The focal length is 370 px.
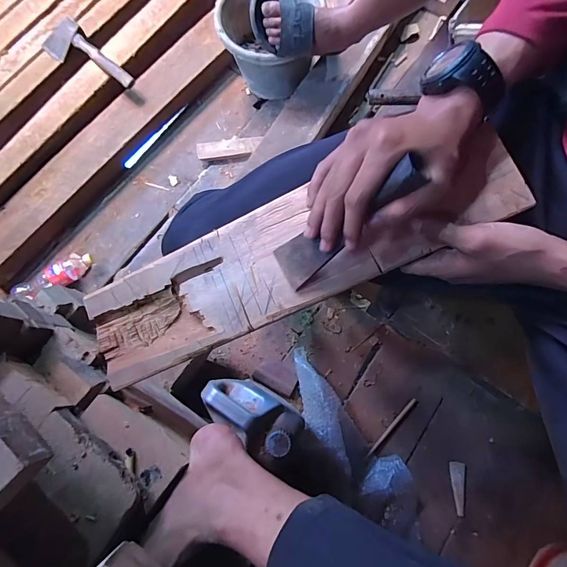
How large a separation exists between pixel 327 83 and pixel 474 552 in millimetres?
1222

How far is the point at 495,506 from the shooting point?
0.862m

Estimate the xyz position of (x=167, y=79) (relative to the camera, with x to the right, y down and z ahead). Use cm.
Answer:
(-32.6, -57.3, 105.0)

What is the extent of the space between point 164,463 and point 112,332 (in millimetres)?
157

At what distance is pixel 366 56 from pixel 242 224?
0.934m

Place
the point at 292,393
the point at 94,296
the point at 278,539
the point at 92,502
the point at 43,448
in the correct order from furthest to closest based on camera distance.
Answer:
the point at 292,393 > the point at 94,296 > the point at 92,502 > the point at 278,539 > the point at 43,448

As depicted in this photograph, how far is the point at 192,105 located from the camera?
1.110 meters

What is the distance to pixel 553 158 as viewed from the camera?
0.341m

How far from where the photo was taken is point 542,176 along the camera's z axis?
343mm

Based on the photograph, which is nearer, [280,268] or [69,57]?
[280,268]

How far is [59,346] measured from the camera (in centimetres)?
43.1

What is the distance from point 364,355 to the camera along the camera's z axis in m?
0.956

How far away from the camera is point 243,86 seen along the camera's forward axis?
1.137m

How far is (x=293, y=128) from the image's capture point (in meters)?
1.004

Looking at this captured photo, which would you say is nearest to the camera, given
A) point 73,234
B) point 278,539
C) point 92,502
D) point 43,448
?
point 43,448

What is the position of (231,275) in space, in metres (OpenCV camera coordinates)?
(-0.056, -0.009, 0.401)

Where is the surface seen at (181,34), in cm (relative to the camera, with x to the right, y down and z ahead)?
(-29.2, -71.4, 107.3)

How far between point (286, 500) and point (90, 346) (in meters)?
0.281

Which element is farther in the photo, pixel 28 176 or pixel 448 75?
pixel 28 176

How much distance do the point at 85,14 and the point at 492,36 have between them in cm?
115.2

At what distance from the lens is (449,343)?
1.525 feet

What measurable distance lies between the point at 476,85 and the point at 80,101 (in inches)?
40.40
